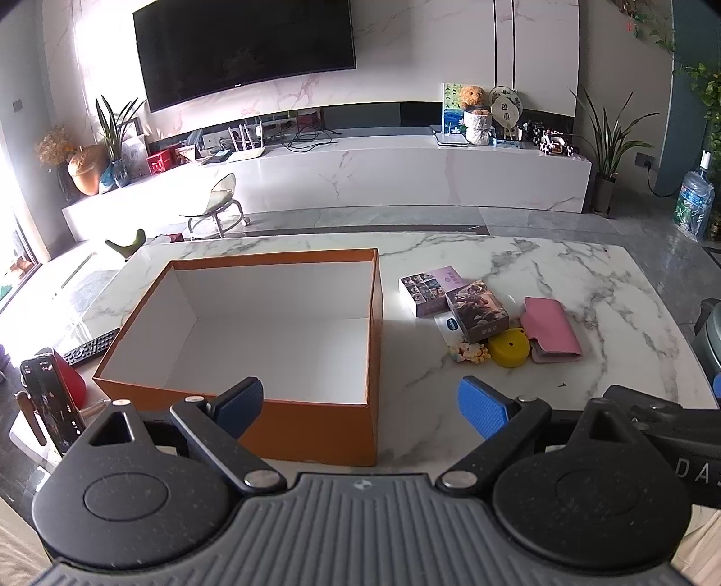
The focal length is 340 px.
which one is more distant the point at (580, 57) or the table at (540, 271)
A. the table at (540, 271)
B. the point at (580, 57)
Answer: B
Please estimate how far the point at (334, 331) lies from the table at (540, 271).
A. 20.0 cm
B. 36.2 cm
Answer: B
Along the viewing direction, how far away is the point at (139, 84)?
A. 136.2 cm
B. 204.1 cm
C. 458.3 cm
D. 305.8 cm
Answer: A
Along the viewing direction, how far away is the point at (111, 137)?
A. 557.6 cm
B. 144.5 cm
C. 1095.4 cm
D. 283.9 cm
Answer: B
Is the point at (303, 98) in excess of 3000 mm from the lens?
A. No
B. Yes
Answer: A
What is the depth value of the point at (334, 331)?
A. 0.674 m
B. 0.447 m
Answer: B
